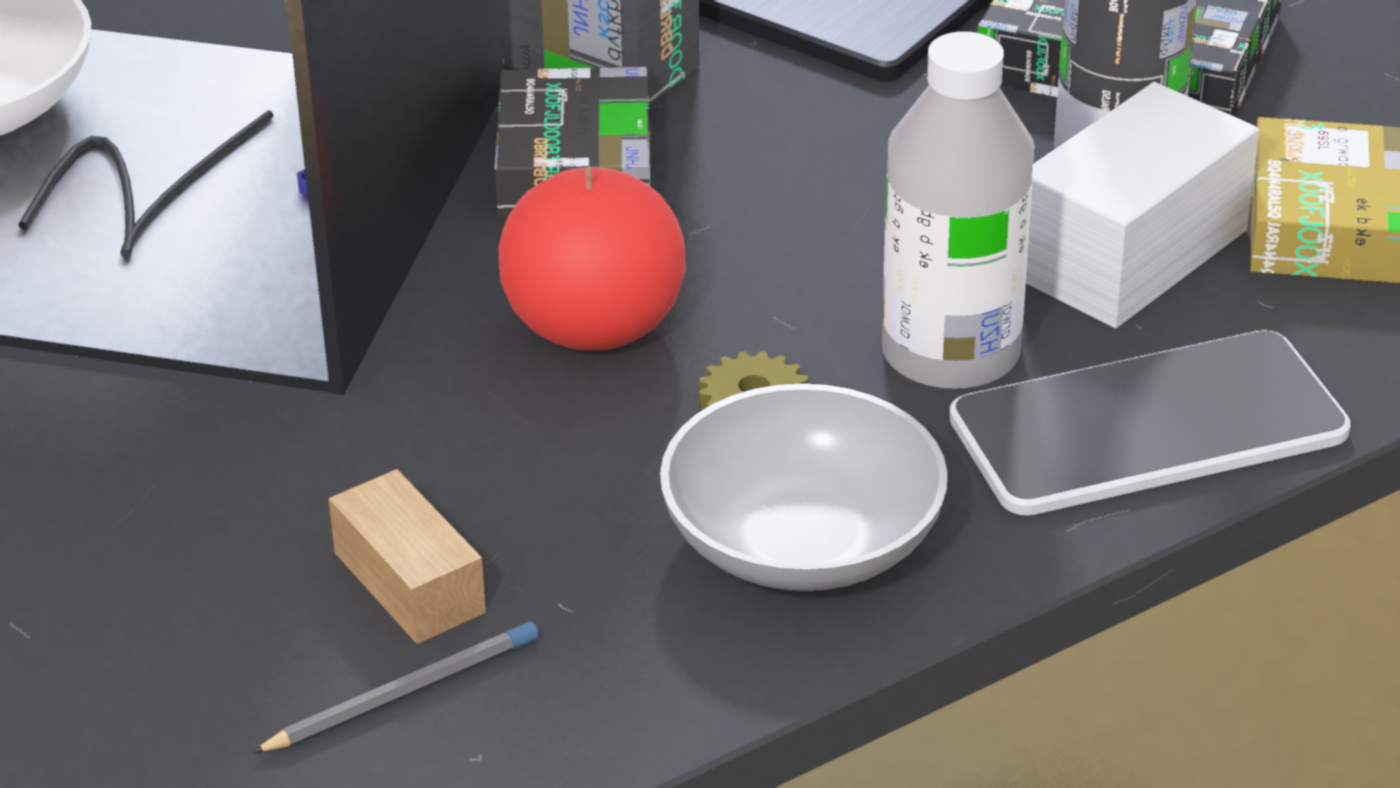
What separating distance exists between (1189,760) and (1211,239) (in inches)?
26.63

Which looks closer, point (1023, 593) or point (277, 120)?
point (1023, 593)

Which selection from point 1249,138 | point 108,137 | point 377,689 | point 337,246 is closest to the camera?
point 377,689

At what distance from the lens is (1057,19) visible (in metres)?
1.469

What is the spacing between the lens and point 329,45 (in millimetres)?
1219

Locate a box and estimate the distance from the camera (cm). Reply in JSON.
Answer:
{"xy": [569, 126], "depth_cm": 141.0}

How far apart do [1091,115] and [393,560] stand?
42.1 centimetres

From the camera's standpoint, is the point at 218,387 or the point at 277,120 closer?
the point at 218,387

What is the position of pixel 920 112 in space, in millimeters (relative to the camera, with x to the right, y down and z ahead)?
(90, -115, 1242)

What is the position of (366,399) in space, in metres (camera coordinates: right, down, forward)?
(-0.142, 0.002, 1.298)

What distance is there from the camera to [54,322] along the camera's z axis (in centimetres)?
133.3

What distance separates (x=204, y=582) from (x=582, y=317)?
7.74 inches

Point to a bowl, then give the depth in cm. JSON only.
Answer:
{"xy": [803, 485], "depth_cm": 124.4}

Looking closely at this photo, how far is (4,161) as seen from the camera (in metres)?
1.432

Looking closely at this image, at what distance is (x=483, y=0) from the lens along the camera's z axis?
4.684 ft

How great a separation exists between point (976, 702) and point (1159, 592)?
0.786 metres

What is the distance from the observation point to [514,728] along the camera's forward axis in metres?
1.142

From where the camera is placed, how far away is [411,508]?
1.198m

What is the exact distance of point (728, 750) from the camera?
1.132 metres
